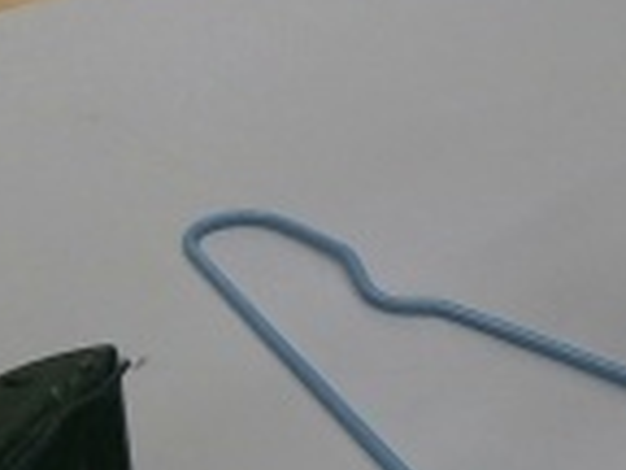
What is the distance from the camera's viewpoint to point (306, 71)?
402mm

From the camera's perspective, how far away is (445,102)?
0.385 meters

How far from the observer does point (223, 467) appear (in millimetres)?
253

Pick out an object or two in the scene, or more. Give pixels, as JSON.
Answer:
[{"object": "hanger", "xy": [384, 298]}]

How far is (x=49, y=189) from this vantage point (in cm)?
34.7

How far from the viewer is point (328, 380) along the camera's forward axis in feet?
0.901

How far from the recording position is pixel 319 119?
377 mm

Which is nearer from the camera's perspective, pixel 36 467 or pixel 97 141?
pixel 36 467

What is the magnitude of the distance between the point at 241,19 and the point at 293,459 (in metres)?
0.240

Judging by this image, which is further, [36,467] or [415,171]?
[415,171]

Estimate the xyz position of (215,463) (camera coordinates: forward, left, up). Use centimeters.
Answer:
(25.4, 2.6, -6.1)

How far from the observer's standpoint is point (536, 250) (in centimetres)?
31.5

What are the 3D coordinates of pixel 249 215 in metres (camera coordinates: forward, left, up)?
(0.330, 0.020, 0.006)

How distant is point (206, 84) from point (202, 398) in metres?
0.163

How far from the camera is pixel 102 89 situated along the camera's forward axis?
39.4 cm

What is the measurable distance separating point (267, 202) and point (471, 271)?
78 mm

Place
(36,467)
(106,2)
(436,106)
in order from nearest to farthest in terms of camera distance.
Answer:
(36,467) < (436,106) < (106,2)

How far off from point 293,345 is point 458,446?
60 mm
